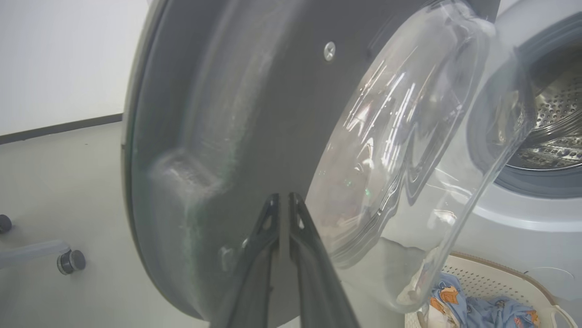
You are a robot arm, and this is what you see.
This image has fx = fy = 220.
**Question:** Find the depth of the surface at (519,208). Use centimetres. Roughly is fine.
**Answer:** 43 cm.

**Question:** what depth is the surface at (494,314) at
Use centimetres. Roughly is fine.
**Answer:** 44 cm.

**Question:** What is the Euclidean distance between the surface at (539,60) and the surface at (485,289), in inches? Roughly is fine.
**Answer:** 19 in.

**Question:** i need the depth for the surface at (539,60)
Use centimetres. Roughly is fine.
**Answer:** 28 cm.

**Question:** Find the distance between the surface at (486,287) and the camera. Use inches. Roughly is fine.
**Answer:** 19 in.

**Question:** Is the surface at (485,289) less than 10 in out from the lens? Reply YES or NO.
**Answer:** NO.

